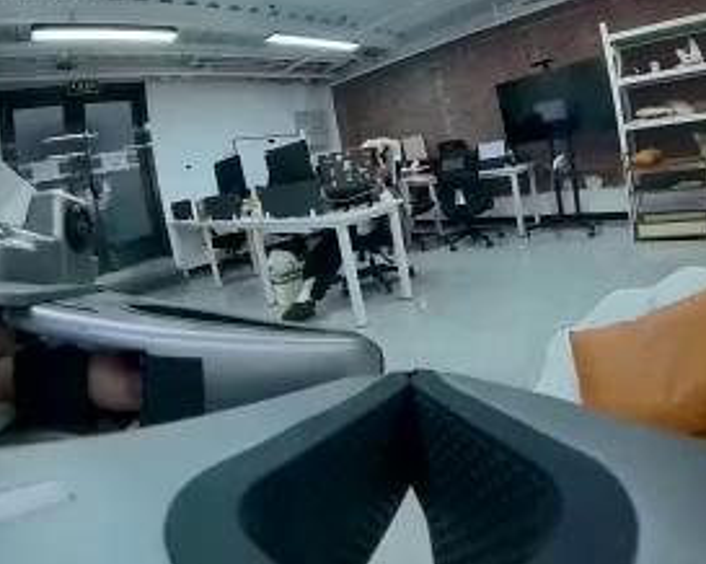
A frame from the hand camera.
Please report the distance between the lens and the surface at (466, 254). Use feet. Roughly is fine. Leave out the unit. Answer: 12
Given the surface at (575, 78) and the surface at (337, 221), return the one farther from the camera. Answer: surface at (575, 78)
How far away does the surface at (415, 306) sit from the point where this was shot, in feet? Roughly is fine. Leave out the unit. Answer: 9
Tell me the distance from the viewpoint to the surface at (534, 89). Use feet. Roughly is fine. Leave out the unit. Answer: 11
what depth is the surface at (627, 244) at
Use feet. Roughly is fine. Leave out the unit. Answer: 9
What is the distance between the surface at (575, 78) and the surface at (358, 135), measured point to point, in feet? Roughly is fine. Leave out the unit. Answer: 12
